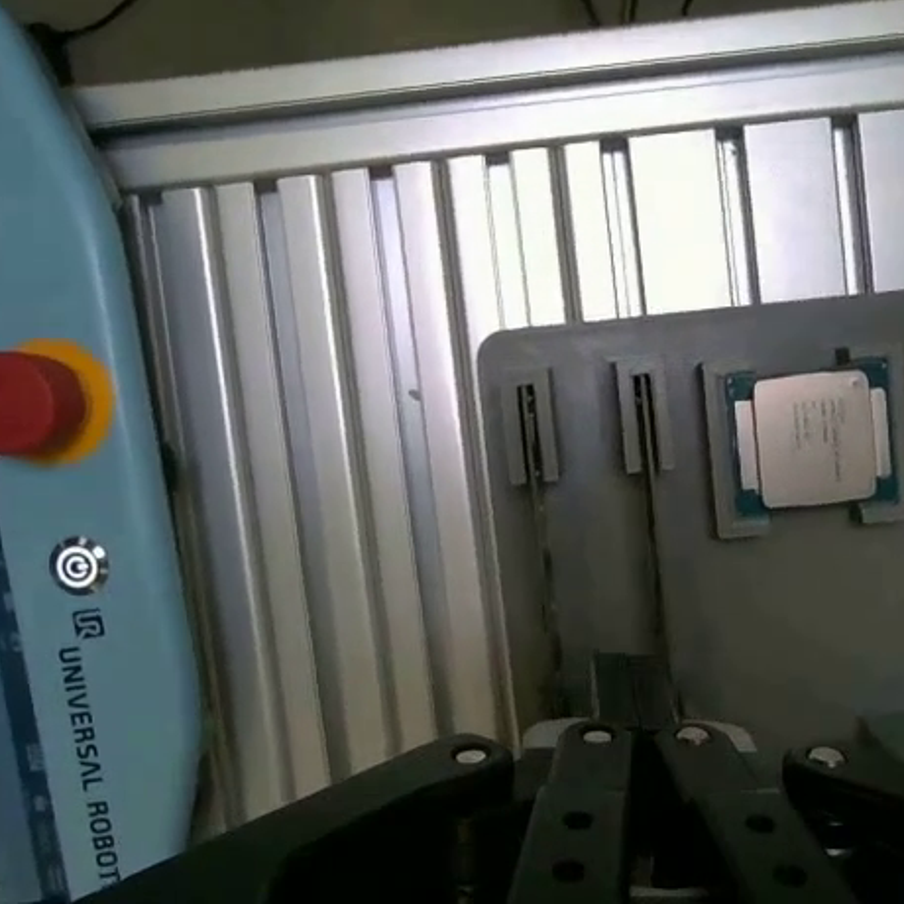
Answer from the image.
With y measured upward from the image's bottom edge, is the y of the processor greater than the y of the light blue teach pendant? no
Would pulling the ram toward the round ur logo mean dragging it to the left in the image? yes
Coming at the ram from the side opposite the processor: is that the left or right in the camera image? left
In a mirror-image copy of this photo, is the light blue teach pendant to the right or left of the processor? right
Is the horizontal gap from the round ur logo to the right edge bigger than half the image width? yes
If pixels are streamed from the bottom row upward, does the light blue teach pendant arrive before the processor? no
